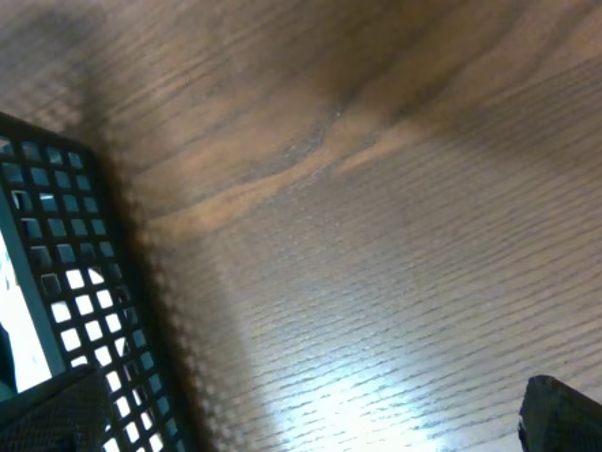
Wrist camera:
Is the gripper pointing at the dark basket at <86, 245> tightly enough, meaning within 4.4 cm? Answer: no
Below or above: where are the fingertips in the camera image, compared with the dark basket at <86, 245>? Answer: below
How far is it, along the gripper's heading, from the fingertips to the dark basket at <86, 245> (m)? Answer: around 0.118 m
